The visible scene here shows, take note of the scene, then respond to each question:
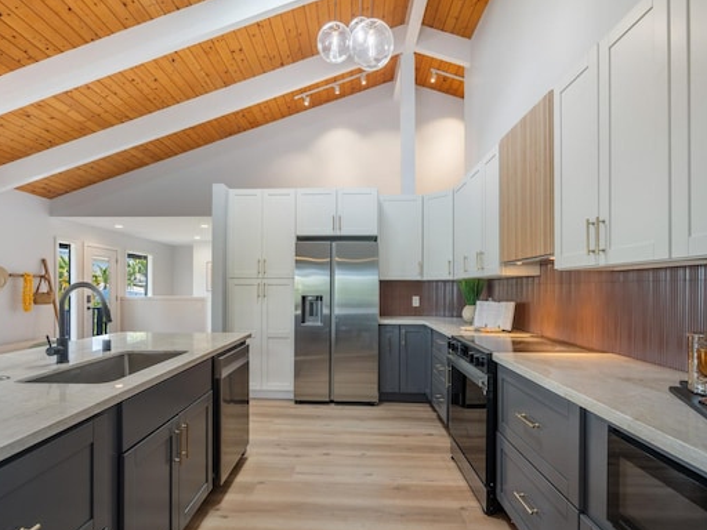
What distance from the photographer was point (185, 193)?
599 cm

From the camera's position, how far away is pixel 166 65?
4.04 m

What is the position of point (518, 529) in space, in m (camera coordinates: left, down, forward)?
(-0.79, 1.27, 1.91)

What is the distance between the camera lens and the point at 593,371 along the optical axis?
5.61 ft

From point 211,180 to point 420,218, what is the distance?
325 cm

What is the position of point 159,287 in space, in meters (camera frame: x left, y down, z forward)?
(4.73, 0.56, 9.52)

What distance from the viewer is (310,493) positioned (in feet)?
7.72

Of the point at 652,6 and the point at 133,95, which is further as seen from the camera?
the point at 133,95

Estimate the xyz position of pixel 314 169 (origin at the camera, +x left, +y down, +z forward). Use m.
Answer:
(0.59, -1.40, 5.94)

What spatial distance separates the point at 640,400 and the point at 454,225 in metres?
3.26

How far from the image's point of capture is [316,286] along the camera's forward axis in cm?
428

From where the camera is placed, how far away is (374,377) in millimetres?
4227

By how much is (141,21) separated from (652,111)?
3626 mm

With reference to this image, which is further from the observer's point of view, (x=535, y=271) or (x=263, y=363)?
(x=263, y=363)

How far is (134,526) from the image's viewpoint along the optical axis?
4.40ft

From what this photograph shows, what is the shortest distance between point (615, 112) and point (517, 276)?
187cm

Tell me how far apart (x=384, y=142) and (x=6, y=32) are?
4.24 meters

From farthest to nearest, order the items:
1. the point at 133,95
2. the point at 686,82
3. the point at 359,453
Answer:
the point at 133,95, the point at 359,453, the point at 686,82

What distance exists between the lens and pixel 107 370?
1.94 metres

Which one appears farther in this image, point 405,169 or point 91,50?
point 405,169

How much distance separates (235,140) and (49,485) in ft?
18.7

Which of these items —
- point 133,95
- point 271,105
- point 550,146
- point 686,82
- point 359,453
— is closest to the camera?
point 686,82

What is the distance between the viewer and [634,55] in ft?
5.25
